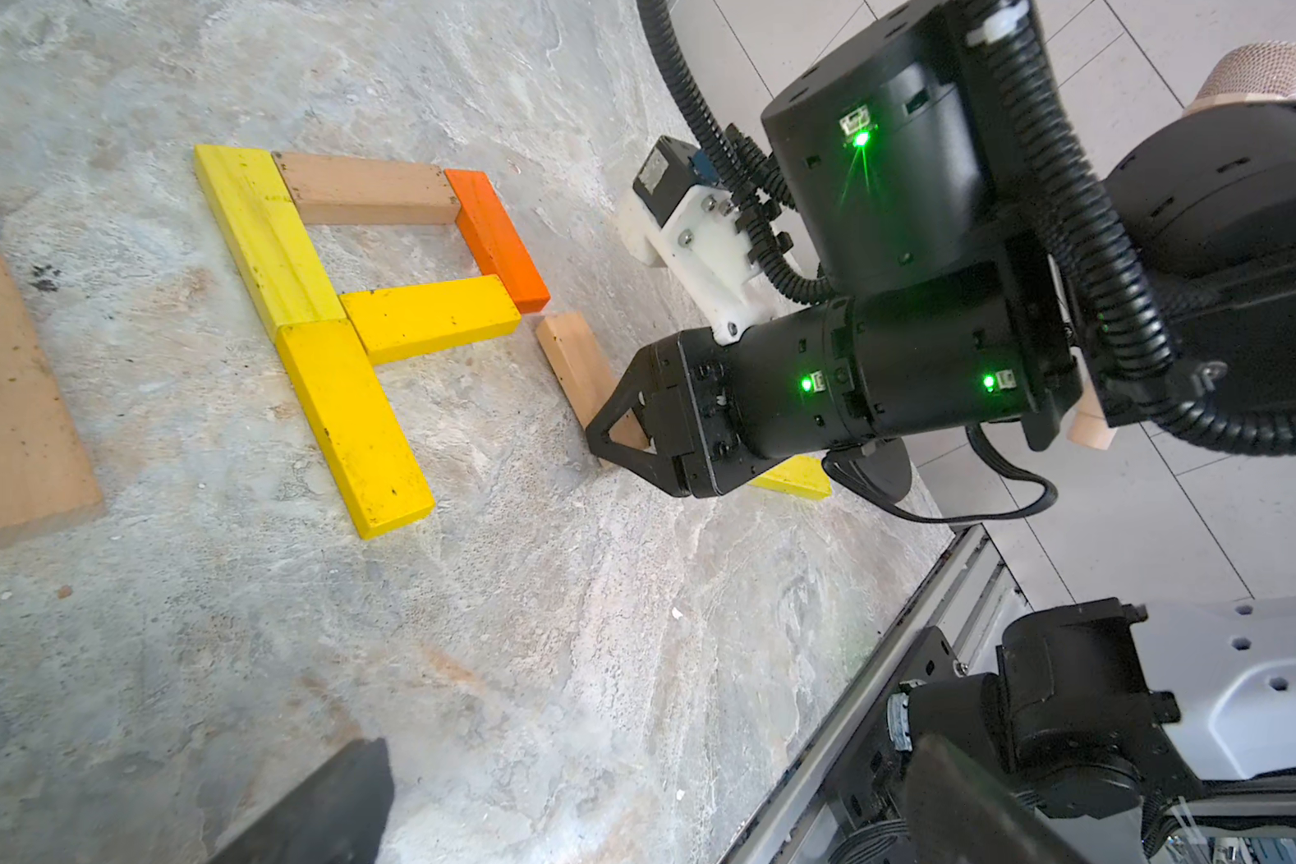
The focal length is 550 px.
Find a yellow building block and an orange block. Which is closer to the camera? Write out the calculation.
Yellow building block: pixel (425, 319), depth ≈ 27.4 cm
Orange block: pixel (485, 226), depth ≈ 32.7 cm
Comparison: 27.4 < 32.7
Answer: yellow building block
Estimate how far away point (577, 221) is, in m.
0.404
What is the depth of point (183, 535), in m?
0.193
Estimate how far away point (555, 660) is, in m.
0.255
